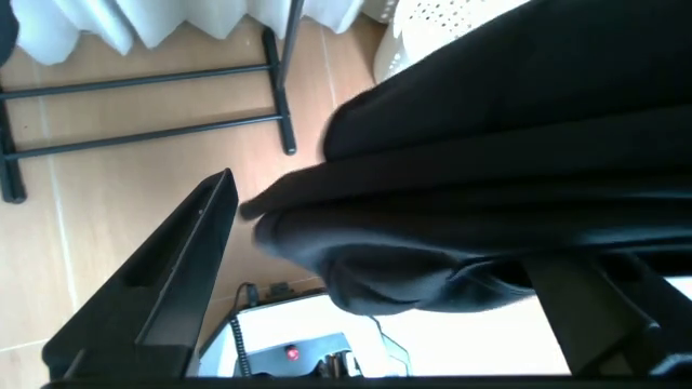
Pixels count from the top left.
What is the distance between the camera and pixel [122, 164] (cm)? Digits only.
101.9

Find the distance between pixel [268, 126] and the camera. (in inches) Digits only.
44.6

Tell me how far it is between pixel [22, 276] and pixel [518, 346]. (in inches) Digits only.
62.7

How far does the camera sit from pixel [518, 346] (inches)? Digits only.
51.1

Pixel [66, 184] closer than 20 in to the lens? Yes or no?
No

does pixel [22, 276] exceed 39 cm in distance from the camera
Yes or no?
Yes

